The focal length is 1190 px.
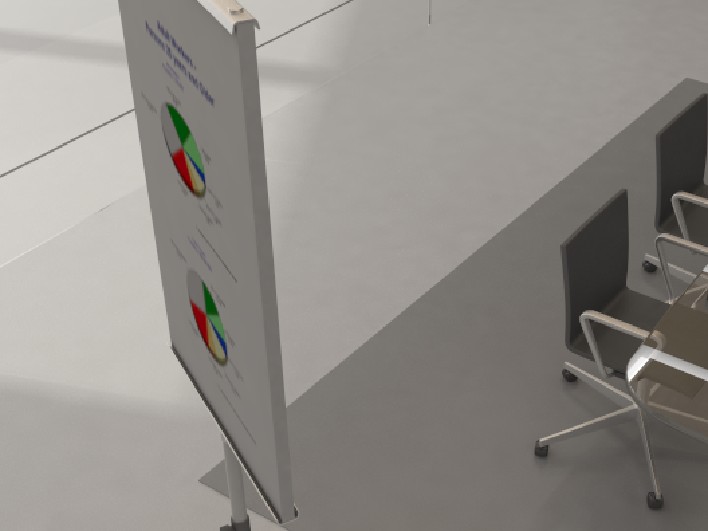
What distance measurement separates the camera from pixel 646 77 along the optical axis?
21.1ft

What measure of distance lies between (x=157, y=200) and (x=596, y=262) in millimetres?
1725

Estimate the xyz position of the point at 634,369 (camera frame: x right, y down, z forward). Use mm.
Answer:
(782, 288, 3250)

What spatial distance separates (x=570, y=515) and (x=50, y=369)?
1991 millimetres

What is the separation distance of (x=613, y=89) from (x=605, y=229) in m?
2.68

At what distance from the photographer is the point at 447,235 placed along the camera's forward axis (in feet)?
17.0

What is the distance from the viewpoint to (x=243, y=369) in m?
2.34

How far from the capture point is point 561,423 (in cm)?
414

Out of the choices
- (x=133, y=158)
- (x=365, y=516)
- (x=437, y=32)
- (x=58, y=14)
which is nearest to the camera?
(x=365, y=516)

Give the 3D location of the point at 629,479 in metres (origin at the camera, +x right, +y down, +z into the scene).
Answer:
(0.92, 0.72, 3.89)

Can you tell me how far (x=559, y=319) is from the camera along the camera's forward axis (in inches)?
183

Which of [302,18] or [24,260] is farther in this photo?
[302,18]

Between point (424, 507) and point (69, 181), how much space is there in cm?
227

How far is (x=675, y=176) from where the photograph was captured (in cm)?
439

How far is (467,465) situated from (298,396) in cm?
70

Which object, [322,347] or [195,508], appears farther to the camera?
[322,347]

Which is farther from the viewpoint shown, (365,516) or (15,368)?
(15,368)

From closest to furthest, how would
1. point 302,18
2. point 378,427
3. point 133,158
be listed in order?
1. point 378,427
2. point 133,158
3. point 302,18

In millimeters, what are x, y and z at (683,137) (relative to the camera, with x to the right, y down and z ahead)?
(1223, -478, 4382)

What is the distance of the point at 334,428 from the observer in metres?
4.15

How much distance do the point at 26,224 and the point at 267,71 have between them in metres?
1.52

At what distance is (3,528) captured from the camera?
12.5ft

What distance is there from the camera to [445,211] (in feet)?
17.5
